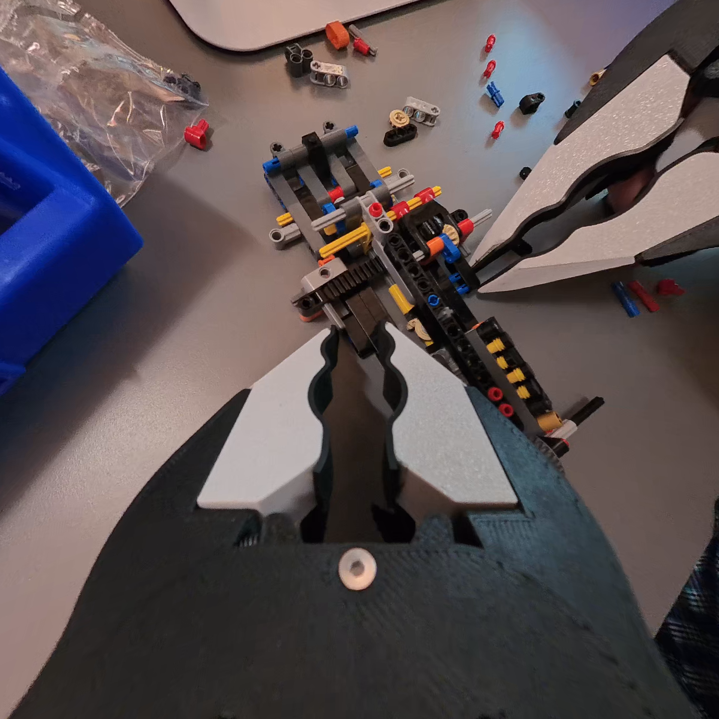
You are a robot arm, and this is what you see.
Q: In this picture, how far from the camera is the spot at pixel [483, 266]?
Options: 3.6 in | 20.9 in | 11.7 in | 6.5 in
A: 6.5 in
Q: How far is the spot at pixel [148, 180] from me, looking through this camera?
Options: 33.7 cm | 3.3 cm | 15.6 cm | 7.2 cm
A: 15.6 cm
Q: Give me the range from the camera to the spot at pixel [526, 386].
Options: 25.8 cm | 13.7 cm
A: 13.7 cm
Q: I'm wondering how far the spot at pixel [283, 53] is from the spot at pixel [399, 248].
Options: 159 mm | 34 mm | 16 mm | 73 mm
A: 159 mm
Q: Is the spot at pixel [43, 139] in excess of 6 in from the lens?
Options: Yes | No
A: No
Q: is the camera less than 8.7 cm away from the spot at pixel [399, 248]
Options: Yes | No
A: No
